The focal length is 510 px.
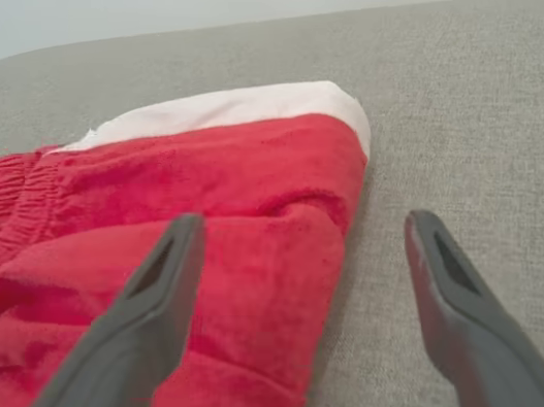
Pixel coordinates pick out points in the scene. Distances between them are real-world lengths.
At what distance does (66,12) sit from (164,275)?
80.0cm

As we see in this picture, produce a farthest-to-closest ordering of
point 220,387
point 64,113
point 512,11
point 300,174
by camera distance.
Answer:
point 64,113, point 512,11, point 300,174, point 220,387

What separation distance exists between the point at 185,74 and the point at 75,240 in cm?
21.2

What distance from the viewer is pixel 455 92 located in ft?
0.792

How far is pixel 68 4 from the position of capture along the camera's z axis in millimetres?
769

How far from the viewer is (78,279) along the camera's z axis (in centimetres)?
15.6

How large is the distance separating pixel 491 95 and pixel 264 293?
15.8 cm

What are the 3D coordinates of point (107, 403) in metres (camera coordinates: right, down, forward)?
(-0.022, 0.027, 0.069)

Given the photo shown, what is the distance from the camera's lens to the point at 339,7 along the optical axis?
1.945 ft

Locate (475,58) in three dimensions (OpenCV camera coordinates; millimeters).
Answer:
(110, -79, 264)

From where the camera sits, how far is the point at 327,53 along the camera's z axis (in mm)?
321

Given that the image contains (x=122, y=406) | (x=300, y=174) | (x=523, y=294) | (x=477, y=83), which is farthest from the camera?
(x=477, y=83)

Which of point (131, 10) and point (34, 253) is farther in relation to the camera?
point (131, 10)

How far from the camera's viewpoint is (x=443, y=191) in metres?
0.192

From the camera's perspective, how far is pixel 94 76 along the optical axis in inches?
16.21

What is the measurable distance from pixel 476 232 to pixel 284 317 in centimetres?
7.8

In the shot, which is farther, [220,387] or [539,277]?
[539,277]

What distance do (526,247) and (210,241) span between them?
4.09 inches

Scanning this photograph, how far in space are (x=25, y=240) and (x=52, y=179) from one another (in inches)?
1.02

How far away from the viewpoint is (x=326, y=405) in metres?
0.147

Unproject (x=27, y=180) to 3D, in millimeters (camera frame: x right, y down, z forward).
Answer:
(-98, -9, 215)

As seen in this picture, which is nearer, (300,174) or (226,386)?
(226,386)

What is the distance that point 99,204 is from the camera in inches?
7.88
